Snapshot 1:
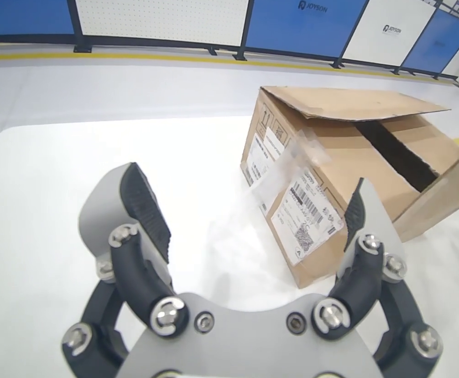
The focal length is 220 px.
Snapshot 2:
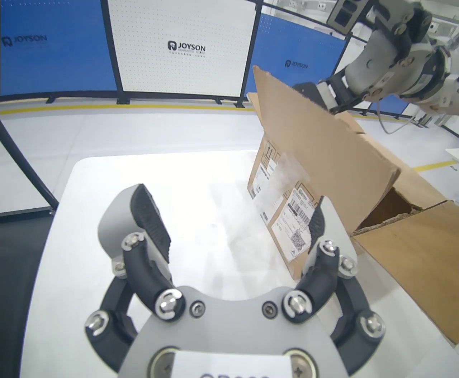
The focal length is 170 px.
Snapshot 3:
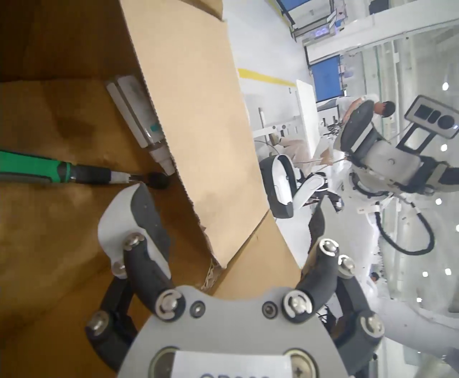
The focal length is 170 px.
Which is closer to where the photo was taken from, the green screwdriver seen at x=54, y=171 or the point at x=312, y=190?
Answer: the green screwdriver seen at x=54, y=171
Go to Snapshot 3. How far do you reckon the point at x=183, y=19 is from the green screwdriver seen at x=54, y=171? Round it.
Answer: 0.2 meters
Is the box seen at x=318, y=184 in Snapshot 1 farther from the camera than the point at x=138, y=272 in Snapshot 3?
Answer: yes
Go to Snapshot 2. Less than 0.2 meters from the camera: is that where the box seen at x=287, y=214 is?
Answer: no
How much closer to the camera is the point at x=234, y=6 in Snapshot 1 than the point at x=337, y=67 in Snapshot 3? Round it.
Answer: 3.3 meters
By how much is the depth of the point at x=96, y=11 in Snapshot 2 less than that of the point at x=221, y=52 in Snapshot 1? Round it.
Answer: 0.9 meters
